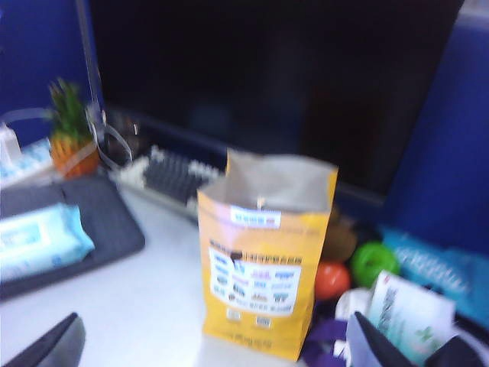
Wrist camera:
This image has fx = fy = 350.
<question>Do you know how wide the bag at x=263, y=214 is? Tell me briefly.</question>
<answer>The real width of the bag at x=263, y=214 is roughly 141 millimeters.</answer>
